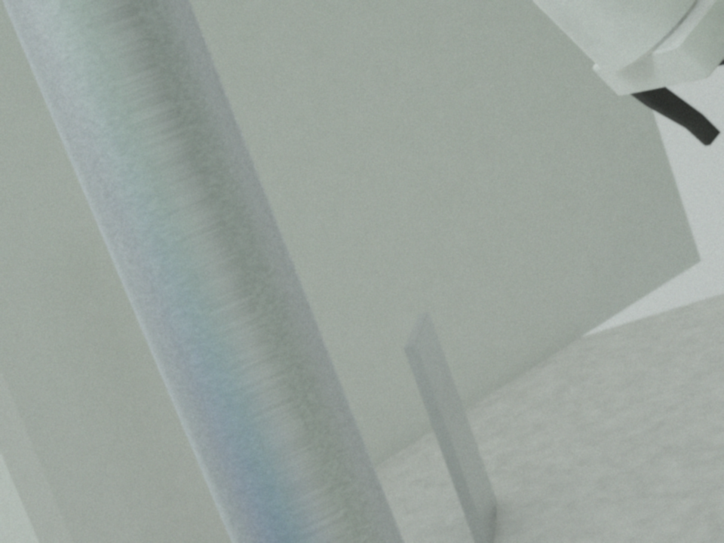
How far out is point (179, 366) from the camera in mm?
275

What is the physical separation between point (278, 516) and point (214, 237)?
72 millimetres

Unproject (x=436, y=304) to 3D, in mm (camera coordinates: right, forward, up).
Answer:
(284, 4183, -125)

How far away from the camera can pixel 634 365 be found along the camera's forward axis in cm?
400.8

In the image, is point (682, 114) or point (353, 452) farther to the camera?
point (682, 114)

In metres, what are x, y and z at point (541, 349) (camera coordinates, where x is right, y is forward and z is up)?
(0.735, 4.494, -0.320)

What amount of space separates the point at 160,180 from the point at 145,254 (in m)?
0.02

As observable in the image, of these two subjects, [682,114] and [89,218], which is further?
[89,218]

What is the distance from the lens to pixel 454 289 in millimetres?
4246

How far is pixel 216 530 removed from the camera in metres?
3.53

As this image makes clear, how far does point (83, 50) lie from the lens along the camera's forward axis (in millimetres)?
258

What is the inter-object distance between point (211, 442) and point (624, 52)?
41.7cm

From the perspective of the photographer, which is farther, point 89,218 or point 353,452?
point 89,218

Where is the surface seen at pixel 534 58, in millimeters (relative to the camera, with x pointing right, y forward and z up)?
(732, 4651, 905)

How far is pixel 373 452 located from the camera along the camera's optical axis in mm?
3935

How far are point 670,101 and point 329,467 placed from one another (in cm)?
50.0

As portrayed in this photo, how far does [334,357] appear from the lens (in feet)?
12.72

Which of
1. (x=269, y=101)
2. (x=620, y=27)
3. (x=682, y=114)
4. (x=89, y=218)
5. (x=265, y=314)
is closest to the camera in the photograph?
(x=265, y=314)

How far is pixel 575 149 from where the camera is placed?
4.74m

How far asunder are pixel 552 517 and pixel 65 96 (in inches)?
112.62

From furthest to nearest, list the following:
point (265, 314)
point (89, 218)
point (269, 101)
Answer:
point (269, 101), point (89, 218), point (265, 314)

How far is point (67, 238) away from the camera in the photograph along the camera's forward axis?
10.938ft

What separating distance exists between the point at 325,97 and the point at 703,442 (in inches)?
70.48
